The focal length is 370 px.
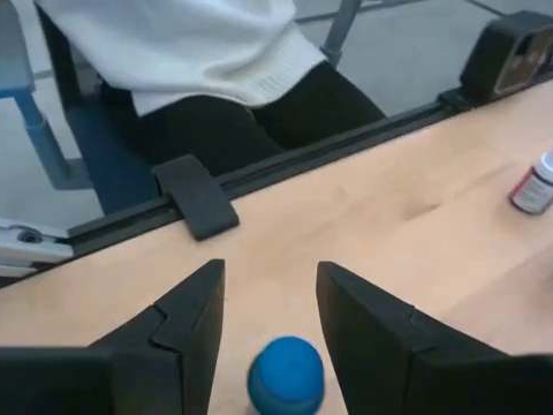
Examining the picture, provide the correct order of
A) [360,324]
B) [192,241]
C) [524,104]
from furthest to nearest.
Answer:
1. [524,104]
2. [192,241]
3. [360,324]

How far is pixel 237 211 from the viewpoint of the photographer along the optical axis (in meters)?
0.203

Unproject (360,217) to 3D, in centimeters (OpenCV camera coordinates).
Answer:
(4.5, 0.5, 20.7)

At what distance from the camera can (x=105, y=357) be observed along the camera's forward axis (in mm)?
33

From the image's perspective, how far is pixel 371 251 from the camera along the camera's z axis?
0.192 meters

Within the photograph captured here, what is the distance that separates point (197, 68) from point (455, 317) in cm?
50.4

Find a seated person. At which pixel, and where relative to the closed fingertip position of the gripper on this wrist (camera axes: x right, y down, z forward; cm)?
[211,57], offset (-10.0, -24.7, 45.0)

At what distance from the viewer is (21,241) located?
0.163 metres

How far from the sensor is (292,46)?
0.643m

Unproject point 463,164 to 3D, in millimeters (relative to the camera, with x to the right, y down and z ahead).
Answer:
(117, -27, 244)

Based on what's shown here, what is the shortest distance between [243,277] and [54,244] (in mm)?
93

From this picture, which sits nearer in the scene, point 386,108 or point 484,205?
point 484,205

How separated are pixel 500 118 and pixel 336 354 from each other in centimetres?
26.3

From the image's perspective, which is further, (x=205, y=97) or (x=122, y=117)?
(x=122, y=117)

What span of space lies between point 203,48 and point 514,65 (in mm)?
413

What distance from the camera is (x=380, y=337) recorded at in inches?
2.70

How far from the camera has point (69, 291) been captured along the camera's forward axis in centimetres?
16.1

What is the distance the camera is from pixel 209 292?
81 millimetres
